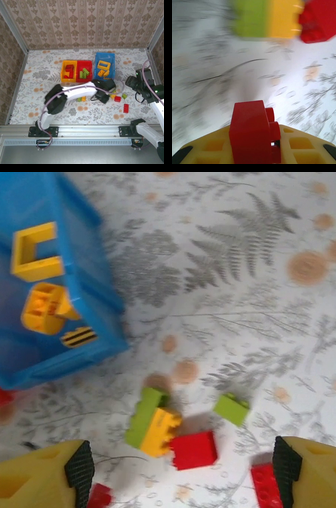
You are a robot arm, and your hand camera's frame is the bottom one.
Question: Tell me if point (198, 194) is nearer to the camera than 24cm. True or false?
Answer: False.

